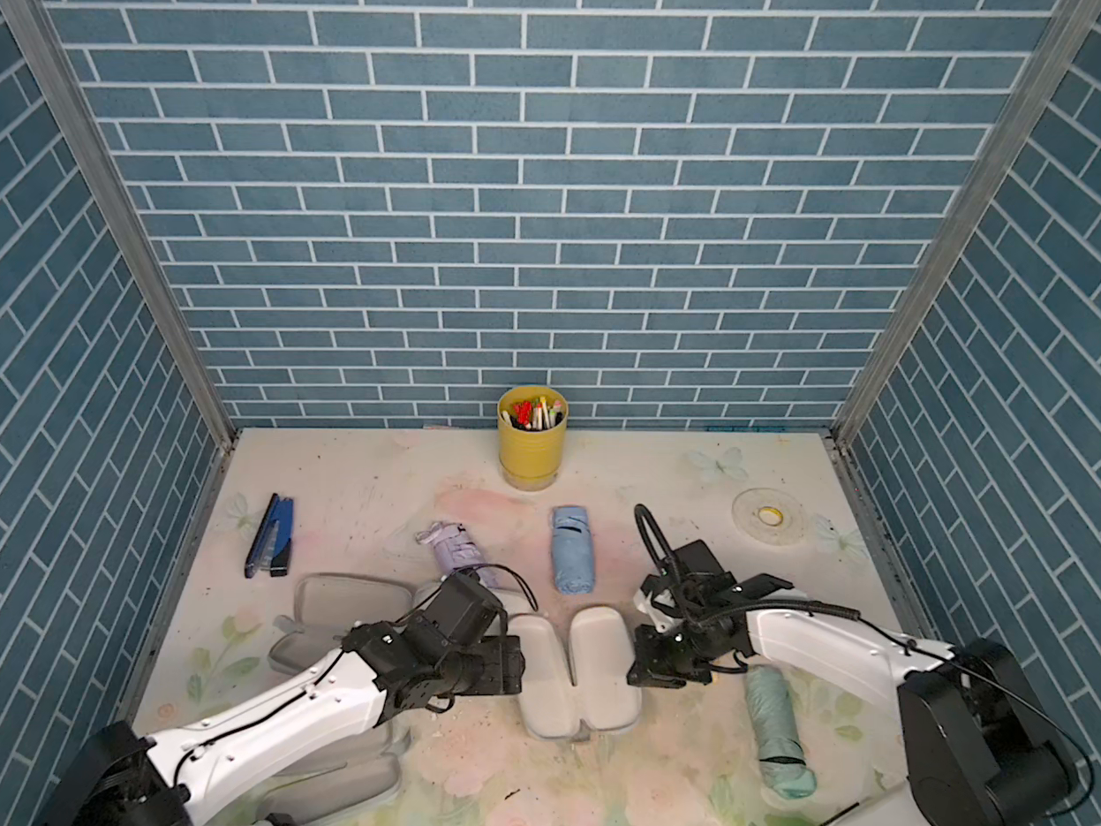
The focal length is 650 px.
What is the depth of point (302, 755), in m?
0.520
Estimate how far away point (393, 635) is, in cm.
60.9
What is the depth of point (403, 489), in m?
1.156
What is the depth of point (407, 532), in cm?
108.7
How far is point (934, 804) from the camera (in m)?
0.477
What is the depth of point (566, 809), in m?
0.817
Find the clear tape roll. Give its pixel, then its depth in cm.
(762, 514), 111.6 cm
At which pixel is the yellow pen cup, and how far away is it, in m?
(534, 466), 1.120 m
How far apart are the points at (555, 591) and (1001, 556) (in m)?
0.612
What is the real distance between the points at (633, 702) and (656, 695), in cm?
5.3
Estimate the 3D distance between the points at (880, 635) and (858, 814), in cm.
19.1
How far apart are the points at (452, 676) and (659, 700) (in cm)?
37.1
